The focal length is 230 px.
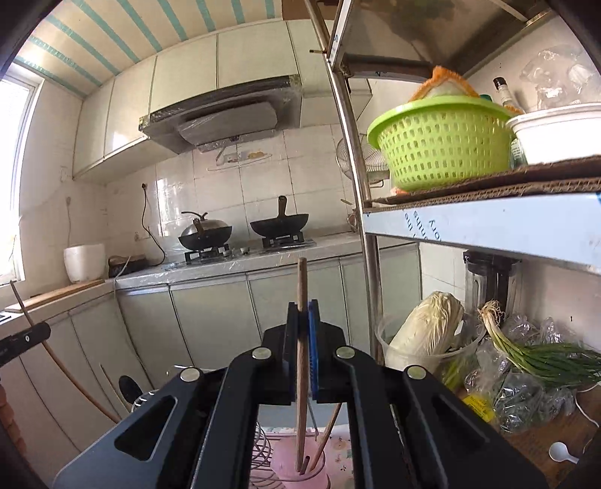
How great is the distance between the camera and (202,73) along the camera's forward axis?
954mm

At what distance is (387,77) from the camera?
448 mm

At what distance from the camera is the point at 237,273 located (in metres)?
0.932

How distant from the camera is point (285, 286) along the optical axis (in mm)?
947

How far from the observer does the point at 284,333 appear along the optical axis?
0.094 metres

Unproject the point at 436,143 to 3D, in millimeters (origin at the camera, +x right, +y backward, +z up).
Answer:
(127, -177, 100)

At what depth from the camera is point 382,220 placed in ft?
1.197

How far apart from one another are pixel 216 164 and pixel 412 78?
51.29 inches

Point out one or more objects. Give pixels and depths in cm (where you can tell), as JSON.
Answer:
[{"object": "window", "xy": [11, 180]}, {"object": "striped ceiling", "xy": [150, 29]}, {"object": "steel shelf rack", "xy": [353, 150], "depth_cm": 45.5}]

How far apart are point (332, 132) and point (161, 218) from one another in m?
1.334

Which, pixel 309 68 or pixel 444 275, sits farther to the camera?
pixel 309 68

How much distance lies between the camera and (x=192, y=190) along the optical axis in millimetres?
1418

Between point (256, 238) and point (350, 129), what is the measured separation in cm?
111.7

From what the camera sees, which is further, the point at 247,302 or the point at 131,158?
the point at 131,158

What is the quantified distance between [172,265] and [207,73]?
111.9 cm

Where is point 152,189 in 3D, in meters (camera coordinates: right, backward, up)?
(-1.097, -1.394, 0.428)

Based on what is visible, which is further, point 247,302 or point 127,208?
point 127,208

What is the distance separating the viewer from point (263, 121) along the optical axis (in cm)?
123.5
